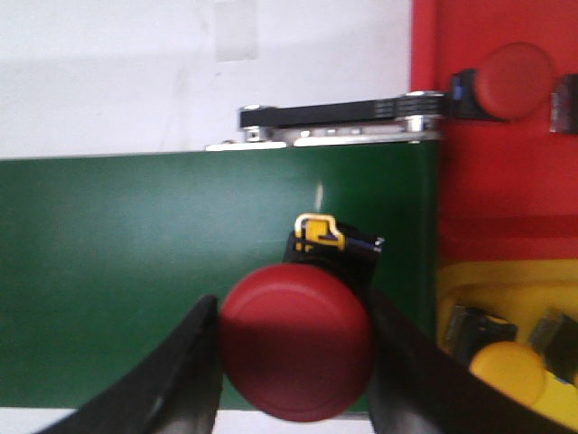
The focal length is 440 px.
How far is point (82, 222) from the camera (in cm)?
25.9
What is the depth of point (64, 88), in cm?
33.0
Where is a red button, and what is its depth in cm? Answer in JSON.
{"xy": [295, 341], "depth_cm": 9.9}
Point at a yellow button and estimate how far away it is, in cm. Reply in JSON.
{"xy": [510, 366], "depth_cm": 23.0}
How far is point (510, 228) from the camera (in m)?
0.284
